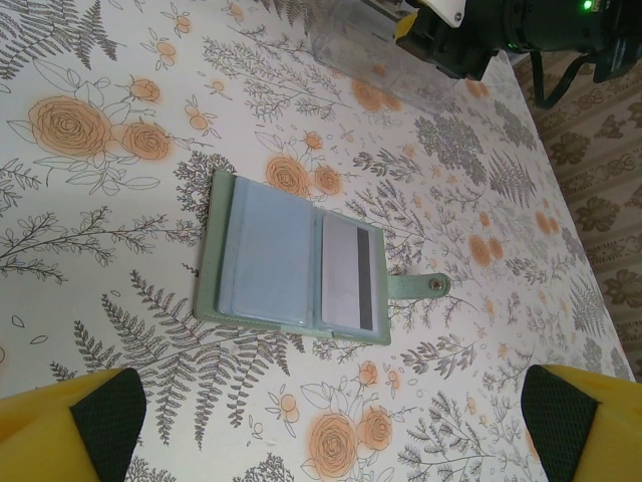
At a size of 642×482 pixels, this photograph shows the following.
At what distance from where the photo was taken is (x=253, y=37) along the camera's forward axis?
1.129 feet

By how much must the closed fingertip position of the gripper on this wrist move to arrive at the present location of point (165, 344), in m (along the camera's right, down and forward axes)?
(-0.090, 0.022, 0.121)

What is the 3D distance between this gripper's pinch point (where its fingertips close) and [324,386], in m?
0.185

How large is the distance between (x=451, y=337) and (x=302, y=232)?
18.7 cm

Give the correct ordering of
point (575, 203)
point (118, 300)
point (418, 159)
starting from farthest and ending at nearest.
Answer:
point (575, 203)
point (418, 159)
point (118, 300)

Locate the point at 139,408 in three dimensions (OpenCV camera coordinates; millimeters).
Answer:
(-45, 40, 94)

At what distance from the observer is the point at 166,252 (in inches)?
9.14

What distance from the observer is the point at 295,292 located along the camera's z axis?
266 millimetres

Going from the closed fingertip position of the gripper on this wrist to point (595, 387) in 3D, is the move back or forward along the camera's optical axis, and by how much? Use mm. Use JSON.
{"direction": "back", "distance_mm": 17}

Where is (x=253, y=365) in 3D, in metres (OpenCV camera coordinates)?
(-0.044, 0.076, 0.241)

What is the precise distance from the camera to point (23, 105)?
0.696 feet

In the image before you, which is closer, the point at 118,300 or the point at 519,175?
the point at 118,300

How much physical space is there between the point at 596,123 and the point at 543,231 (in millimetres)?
302

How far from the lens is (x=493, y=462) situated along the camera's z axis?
0.343m

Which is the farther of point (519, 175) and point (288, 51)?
point (519, 175)

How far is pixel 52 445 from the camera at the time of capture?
66 millimetres

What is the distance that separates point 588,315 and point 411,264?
393 millimetres

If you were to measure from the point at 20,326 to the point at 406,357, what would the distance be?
0.260 m

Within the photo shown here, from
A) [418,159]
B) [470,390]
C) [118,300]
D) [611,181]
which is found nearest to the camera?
[118,300]

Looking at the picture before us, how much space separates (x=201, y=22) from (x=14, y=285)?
241 mm

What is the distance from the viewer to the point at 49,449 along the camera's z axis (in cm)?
6.5

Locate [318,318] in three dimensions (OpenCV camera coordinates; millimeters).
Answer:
(-4, 53, 271)

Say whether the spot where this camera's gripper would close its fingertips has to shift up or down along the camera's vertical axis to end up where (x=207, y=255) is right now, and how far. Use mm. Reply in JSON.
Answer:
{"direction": "up", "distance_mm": 26}

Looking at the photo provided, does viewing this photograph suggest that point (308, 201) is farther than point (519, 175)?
No

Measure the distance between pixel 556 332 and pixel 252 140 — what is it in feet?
1.484

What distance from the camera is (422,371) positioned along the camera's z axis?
1.081 feet

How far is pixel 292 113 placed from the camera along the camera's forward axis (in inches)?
13.43
